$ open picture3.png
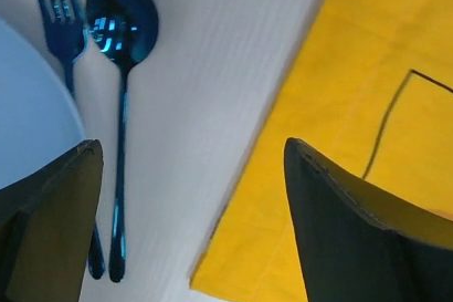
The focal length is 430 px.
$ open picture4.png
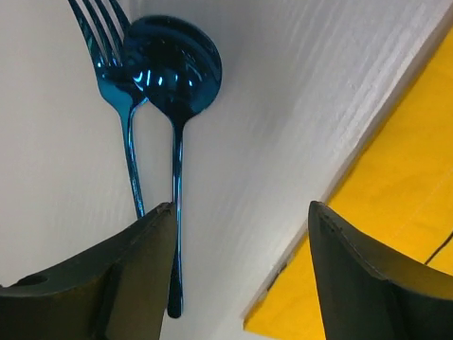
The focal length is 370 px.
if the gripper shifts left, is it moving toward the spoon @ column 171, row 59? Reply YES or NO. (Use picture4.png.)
YES.
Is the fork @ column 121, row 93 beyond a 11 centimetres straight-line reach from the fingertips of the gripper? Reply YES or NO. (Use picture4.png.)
NO.
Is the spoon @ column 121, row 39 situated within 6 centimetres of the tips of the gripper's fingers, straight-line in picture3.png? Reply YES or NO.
NO.
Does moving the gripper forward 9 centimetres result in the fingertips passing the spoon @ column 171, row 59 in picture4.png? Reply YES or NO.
YES.
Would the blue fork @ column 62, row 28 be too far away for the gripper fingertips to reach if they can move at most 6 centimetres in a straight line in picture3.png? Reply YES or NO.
YES.
